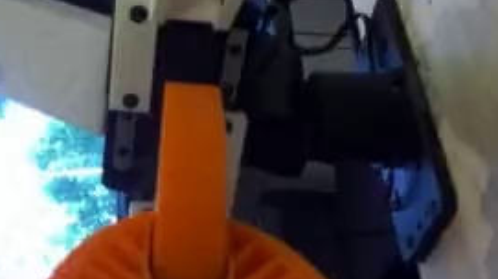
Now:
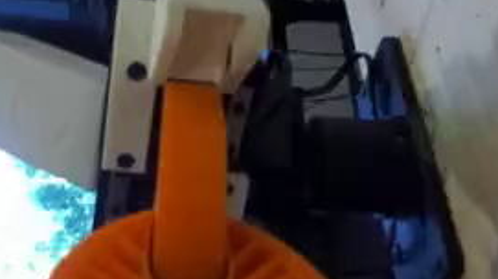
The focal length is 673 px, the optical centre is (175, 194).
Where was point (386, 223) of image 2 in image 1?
[384, 172]
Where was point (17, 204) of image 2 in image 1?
[29, 197]
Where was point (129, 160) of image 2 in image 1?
[134, 100]
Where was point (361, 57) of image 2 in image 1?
[359, 17]
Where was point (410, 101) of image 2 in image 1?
[405, 54]
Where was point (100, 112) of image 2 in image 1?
[105, 58]
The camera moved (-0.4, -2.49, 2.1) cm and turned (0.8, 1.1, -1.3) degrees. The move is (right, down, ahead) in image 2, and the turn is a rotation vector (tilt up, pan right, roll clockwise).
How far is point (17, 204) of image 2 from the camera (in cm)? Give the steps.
In image 1: (29, 197)
Lens distortion: small
With the camera's turn undone = (29, 197) rotated by (-0.8, -1.1, 1.3) degrees = (15, 203)
Parallax in x = 15 - 17 = -2 px, too small to triangulate
Depth by eye: about 299.1 cm
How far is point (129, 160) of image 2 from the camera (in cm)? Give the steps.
In image 1: (134, 100)
Lens distortion: small
With the camera's turn undone = (134, 100) rotated by (-0.8, -1.1, 1.3) degrees = (123, 108)
Parallax in y = 108 - 160 = -52 px
Pixels from centre = 108 - 194 = -86 px
Depth = (focal length * move down - pixels from centre * move ahead) / parallax = (673 * (-2.49) - (-86) * 2.1) / (-52) = (-1675.77 - (-180.6)) / (-52) = -1495.17 / (-52) = 28.8 cm
